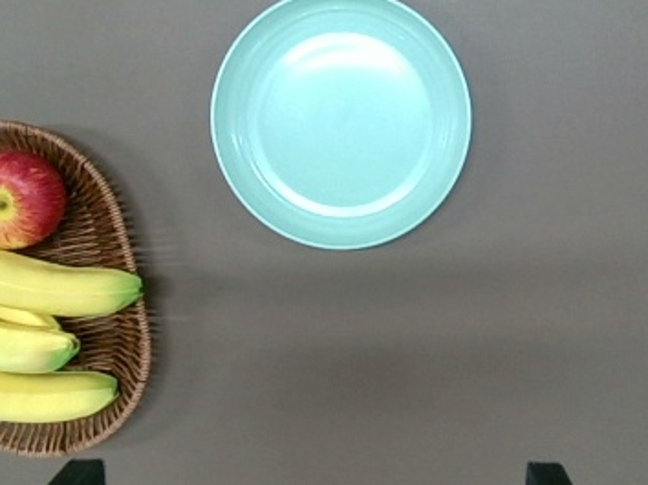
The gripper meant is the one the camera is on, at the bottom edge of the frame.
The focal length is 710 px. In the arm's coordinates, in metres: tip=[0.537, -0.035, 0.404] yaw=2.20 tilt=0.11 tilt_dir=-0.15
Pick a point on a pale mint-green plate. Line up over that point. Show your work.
Pale mint-green plate: pixel (339, 118)
Spot straight below the gripper: (390, 203)
Error right in the image ~ -0.040 m
Error up in the image ~ 0.066 m
Image right, in the arm's axes = (cos(yaw), sin(yaw)) = (cos(2.20), sin(2.20)) = (-0.589, 0.808)
Image up, in the arm's axes = (-sin(yaw), cos(yaw)) = (-0.808, -0.589)
Move = error right * image right + error up * image up = -0.040 * (-0.589, 0.808) + 0.066 * (-0.808, -0.589) = (-0.030, -0.071) m
New position = tip + move = (0.537, -0.035) + (-0.030, -0.071) = (0.507, -0.106) m
Distance to move = sqrt((-0.030)**2 + (-0.071)**2) = 0.077 m
Lined up to begin with (within 0.02 m)? 0.077 >= 0.02, so no
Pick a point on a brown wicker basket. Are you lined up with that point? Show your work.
Brown wicker basket: pixel (116, 229)
Spot straight below the gripper: (390, 203)
Error right in the image ~ -0.217 m
Error up in the image ~ -0.018 m
Image right, in the arm's axes = (cos(yaw), sin(yaw)) = (cos(2.20), sin(2.20)) = (-0.589, 0.808)
Image up, in the arm's axes = (-sin(yaw), cos(yaw)) = (-0.808, -0.589)
Move = error right * image right + error up * image up = -0.217 * (-0.589, 0.808) + (-0.018) * (-0.808, -0.589) = (0.142, -0.165) m
New position = tip + move = (0.537, -0.035) + (0.142, -0.165) = (0.679, -0.200) m
Distance to move = sqrt(0.142**2 + (-0.165)**2) = 0.218 m
Lined up (within 0.02 m)? 0.218 >= 0.02, so no
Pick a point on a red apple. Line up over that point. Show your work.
Red apple: pixel (11, 198)
Spot straight below the gripper: (390, 203)
Error right in the image ~ -0.281 m
Error up in the image ~ 0.013 m
Image right, in the arm's axes = (cos(yaw), sin(yaw)) = (cos(2.20), sin(2.20)) = (-0.589, 0.808)
Image up, in the arm's axes = (-sin(yaw), cos(yaw)) = (-0.808, -0.589)
Move = error right * image right + error up * image up = -0.281 * (-0.589, 0.808) + 0.013 * (-0.808, -0.589) = (0.155, -0.235) m
New position = tip + move = (0.537, -0.035) + (0.155, -0.235) = (0.692, -0.270) m
Distance to move = sqrt(0.155**2 + (-0.235)**2) = 0.282 m
Lined up to begin with (within 0.02 m)? 0.282 >= 0.02, so no
